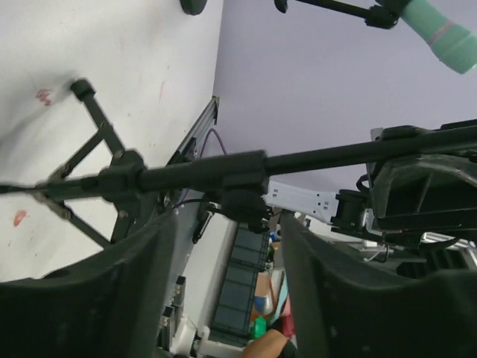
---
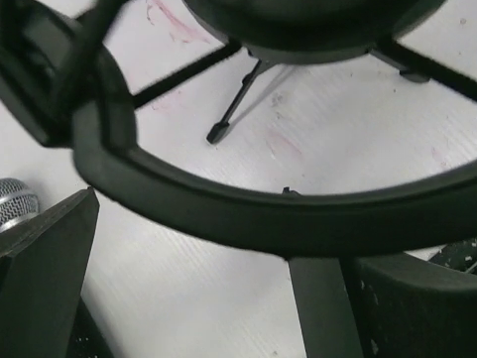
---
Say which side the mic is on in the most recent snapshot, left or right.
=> left
